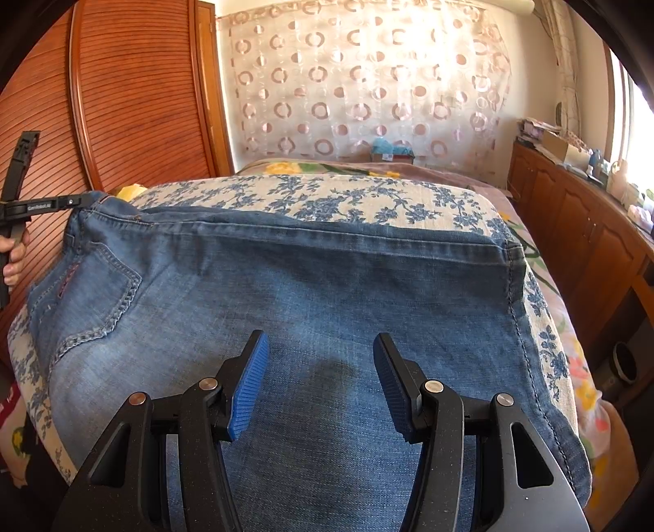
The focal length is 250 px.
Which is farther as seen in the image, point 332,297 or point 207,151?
point 207,151

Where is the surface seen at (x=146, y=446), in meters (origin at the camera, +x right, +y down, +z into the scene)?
(-0.048, 0.049, 0.044)

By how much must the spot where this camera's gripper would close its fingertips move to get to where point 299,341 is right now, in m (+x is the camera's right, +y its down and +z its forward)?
(-0.012, 0.002, 0.005)

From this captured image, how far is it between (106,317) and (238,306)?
0.343 feet

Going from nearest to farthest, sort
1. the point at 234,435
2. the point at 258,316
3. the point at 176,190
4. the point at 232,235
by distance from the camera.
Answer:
the point at 234,435 < the point at 258,316 < the point at 232,235 < the point at 176,190

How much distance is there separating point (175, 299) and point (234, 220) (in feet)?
0.271

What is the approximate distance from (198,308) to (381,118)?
1982 mm

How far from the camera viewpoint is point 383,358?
97 mm

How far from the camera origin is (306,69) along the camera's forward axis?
1.489 metres

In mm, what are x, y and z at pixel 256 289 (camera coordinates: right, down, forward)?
(-42, 12, 164)

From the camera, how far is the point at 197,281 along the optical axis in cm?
17.7

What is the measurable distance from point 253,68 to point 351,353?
230.1cm

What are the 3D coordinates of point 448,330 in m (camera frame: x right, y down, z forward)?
(0.079, 0.036, 0.139)

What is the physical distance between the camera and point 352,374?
0.120 metres

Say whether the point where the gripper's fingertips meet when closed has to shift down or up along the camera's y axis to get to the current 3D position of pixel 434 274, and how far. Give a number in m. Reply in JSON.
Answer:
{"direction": "up", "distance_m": 0.034}

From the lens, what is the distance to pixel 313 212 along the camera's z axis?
28.8cm

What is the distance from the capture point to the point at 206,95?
99.9 centimetres

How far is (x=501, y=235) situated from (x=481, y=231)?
0.028m

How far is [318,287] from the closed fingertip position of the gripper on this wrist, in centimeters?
4.5

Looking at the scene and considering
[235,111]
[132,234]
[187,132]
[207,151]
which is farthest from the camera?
[235,111]

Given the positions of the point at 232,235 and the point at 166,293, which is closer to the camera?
the point at 166,293

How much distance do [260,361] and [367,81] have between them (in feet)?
6.658

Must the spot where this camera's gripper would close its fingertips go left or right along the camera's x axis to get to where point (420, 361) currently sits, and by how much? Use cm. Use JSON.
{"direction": "right", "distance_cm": 5.5}

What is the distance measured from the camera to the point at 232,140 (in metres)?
2.029

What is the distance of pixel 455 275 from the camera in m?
0.154

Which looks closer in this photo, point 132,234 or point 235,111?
point 132,234

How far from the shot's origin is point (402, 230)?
176 millimetres
